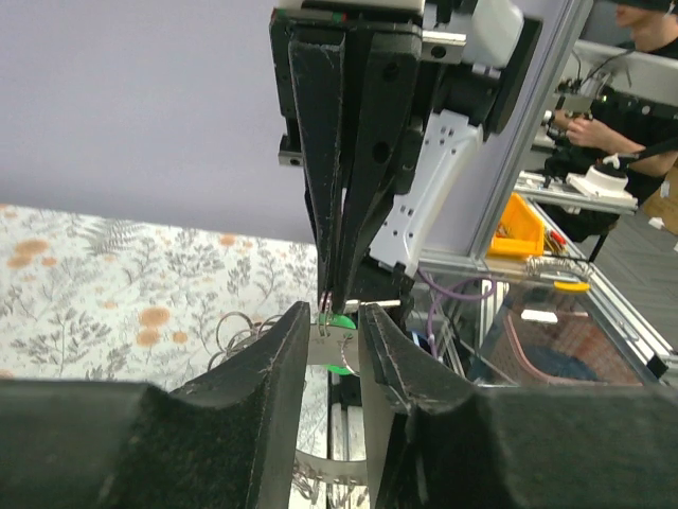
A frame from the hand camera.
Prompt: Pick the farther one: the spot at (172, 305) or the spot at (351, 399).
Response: The spot at (172, 305).

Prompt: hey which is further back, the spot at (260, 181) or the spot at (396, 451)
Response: The spot at (260, 181).

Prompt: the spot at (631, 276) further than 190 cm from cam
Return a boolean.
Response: True

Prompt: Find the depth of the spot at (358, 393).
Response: Approx. 50.3 cm.

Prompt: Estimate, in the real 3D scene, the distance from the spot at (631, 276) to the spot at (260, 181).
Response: Approx. 312.9 cm.

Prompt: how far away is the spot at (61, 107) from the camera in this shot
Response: Approx. 69.2 cm.

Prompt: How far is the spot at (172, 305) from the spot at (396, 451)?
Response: Approx. 58.2 cm.

